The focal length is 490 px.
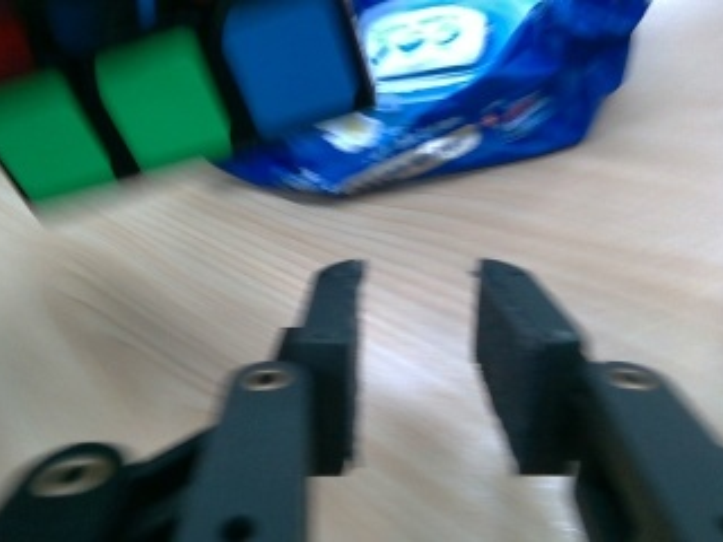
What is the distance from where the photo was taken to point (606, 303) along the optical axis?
15.0 cm

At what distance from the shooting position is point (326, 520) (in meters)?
0.13

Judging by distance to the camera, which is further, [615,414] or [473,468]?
[473,468]

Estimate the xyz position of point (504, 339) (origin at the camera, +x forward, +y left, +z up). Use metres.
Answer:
(0.083, -0.025, -0.012)

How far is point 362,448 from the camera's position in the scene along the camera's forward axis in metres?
0.14

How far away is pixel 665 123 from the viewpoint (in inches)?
7.76

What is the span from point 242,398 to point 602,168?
0.18m

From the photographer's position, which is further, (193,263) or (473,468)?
(193,263)

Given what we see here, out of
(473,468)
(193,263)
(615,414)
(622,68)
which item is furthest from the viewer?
(193,263)

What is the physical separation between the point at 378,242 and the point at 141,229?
0.442 feet

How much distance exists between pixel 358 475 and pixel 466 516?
0.03 meters

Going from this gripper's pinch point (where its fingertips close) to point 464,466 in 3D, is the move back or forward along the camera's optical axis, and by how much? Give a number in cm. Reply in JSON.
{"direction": "forward", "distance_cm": 1.8}

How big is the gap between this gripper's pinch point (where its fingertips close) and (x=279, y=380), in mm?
50

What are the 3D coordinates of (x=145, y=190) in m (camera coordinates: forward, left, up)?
(0.284, 0.123, 0.046)

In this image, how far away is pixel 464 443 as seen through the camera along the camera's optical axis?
0.440ft

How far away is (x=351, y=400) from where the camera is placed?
7.8 centimetres

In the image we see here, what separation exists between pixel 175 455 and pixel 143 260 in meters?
0.19

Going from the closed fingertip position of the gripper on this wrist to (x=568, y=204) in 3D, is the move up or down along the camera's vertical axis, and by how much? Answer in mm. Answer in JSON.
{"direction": "up", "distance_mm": 32}

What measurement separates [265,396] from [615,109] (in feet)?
0.70

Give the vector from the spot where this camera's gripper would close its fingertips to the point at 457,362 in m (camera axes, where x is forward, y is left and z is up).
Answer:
(0.040, -0.017, -0.022)

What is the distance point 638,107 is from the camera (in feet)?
0.68

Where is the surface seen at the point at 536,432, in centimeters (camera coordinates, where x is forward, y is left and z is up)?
(7.6, -2.7, -2.5)

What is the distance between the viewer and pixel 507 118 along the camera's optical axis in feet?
0.65

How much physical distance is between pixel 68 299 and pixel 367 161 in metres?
0.15

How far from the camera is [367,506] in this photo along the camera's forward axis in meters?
0.13

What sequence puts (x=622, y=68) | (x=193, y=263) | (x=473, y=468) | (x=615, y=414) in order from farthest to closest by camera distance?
(x=193, y=263) > (x=622, y=68) > (x=473, y=468) > (x=615, y=414)

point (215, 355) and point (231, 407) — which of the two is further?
point (215, 355)
